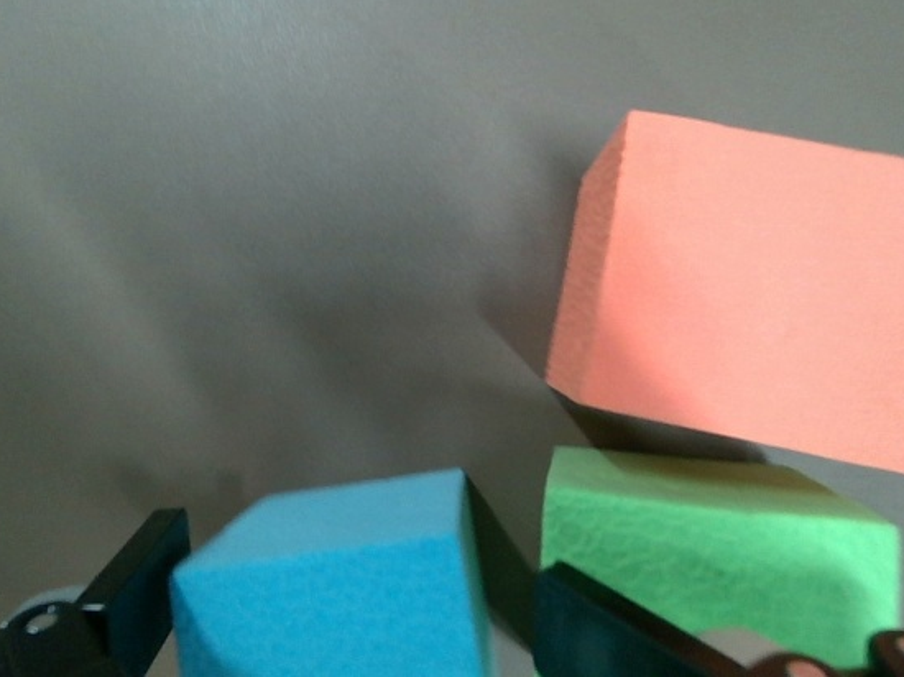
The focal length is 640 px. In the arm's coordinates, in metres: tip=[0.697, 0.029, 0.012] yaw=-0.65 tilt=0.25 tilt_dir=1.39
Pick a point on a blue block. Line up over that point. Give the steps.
Blue block: pixel (347, 579)
Spot straight below the gripper: (377, 516)
Gap right in the image ≈ 0.003 m
Gap up in the image ≈ 0.000 m
Image right, in the arm's axes = (cos(yaw), sin(yaw)) = (cos(-0.65), sin(-0.65)) = (0.796, -0.605)
Image up, in the arm's axes = (-sin(yaw), cos(yaw)) = (0.605, 0.796)
Move = gap right * image right + gap up * image up = 0.003 * (0.796, -0.605) + 0.000 * (0.605, 0.796) = (0.002, -0.002) m
New position = tip + move = (0.697, 0.029) + (0.002, -0.002) = (0.699, 0.027) m
Length of the move = sqrt(0.002^2 + (-0.002)^2) = 0.003 m
Lined up before the move (within 0.02 m)? 0.003 < 0.02, so yes
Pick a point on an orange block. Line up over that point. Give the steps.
Orange block: pixel (750, 291)
Spot straight below the gripper: (377, 516)
Gap right in the image ≈ 0.079 m
Gap up in the image ≈ 0.051 m
Image right, in the arm's axes = (cos(yaw), sin(yaw)) = (cos(-0.65), sin(-0.65)) = (0.796, -0.605)
Image up, in the arm's axes = (-sin(yaw), cos(yaw)) = (0.605, 0.796)
Move = gap right * image right + gap up * image up = 0.079 * (0.796, -0.605) + 0.051 * (0.605, 0.796) = (0.094, -0.007) m
New position = tip + move = (0.697, 0.029) + (0.094, -0.007) = (0.791, 0.022) m
Length of the move = sqrt(0.094^2 + (-0.007)^2) = 0.094 m
Lined up before the move (within 0.02 m)? 0.094 >= 0.02, so no
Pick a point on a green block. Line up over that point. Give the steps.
Green block: pixel (717, 544)
Spot straight below the gripper: (377, 516)
Gap right in the image ≈ 0.073 m
Gap up in the image ≈ 0.003 m
Image right, in the arm's axes = (cos(yaw), sin(yaw)) = (cos(-0.65), sin(-0.65)) = (0.796, -0.605)
Image up, in the arm's axes = (-sin(yaw), cos(yaw)) = (0.605, 0.796)
Move = gap right * image right + gap up * image up = 0.073 * (0.796, -0.605) + 0.003 * (0.605, 0.796) = (0.060, -0.042) m
New position = tip + move = (0.697, 0.029) + (0.060, -0.042) = (0.757, -0.013) m
Length of the move = sqrt(0.060^2 + (-0.042)^2) = 0.073 m
Lined up before the move (within 0.02 m)? 0.073 >= 0.02, so no
